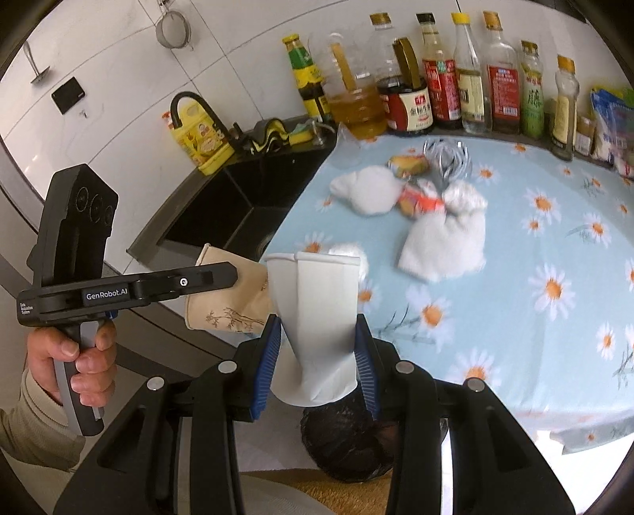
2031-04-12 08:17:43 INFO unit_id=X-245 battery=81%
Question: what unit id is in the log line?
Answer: it's X-245

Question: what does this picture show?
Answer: two hand-held style grippers handling paper cups in a kitchen, beside a sink and a flowery counter.

Question: Between the surface at 270,232 and the crumpled white paper cup @ 317,312, which is further from where the shot was taken? Reply in plain English.
Answer: The surface at 270,232, I'd say.

Question: Relative to the daisy-patterned counter @ 515,317, how far back does the black bag @ 344,443 sit? Reply in plain English.
Answer: Around 0.336 m, I think.

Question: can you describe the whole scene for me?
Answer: it's a kitchen with a dark sink and a counter covered in a light blue daisy-print cloth, with a row of bottles along the back wall. a black gripper in front has a squashed white paper cup between its jaws, above a black bin bag. on the left, a hand holds another gripper device next to a tan paper cup.

Question: the surface at 129,237 vs the surface at 388,260, which is further away
Reply in plain English.
Answer: That would be the surface at 129,237.

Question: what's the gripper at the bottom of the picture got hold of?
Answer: it's got a crumpled white paper cup between its jaws.

